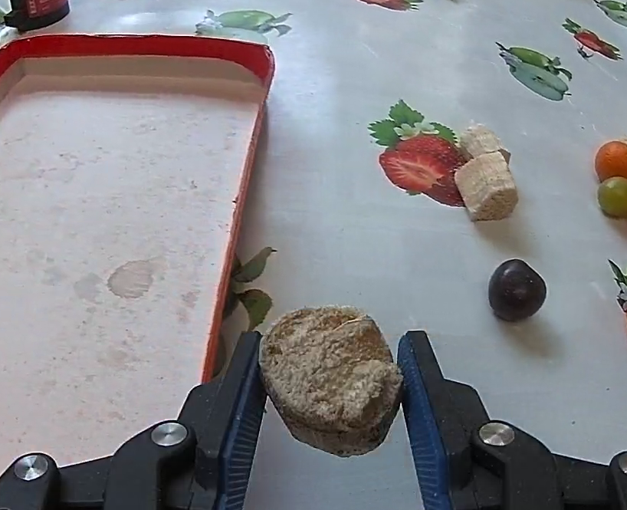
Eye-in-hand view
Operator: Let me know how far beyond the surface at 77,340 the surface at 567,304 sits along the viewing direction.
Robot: 0.040 metres.
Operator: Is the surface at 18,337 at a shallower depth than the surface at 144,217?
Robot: Yes.
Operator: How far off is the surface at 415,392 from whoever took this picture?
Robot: 0.094 metres.
